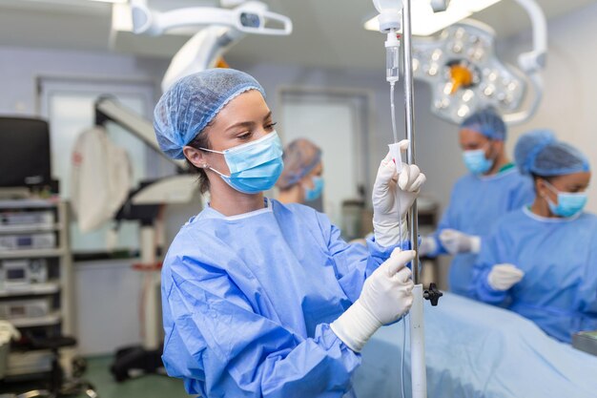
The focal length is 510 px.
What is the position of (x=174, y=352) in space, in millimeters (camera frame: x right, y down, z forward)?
(-243, 299, 996)

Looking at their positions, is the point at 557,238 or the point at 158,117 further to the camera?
the point at 557,238

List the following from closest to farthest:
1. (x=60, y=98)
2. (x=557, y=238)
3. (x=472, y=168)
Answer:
(x=557, y=238) → (x=472, y=168) → (x=60, y=98)

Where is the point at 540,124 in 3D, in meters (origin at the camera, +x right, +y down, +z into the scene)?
(1.50, -0.46, 3.18)

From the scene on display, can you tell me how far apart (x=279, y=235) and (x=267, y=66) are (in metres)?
2.74

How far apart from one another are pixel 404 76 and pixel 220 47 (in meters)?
1.28

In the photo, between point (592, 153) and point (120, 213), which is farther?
point (120, 213)

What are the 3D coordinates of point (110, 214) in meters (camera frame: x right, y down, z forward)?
(-1.33, 0.11, 3.60)

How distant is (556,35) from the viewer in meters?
2.89

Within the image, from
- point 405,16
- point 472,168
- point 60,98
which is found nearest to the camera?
point 405,16

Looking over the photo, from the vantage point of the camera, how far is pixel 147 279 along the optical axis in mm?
3480

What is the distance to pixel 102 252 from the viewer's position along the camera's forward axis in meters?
3.93

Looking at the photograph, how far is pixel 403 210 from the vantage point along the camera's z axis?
40.1 inches

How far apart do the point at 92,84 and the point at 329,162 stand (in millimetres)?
1922

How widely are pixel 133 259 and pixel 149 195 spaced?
2.83 feet

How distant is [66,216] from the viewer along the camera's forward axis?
11.3 feet

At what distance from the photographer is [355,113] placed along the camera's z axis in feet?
11.8

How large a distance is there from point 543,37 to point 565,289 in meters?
1.04

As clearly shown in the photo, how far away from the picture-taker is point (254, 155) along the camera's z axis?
1082 mm

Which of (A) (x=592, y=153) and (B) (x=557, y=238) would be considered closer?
(B) (x=557, y=238)

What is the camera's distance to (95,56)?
3805mm

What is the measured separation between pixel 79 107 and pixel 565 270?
348 cm

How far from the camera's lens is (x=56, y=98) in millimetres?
3857
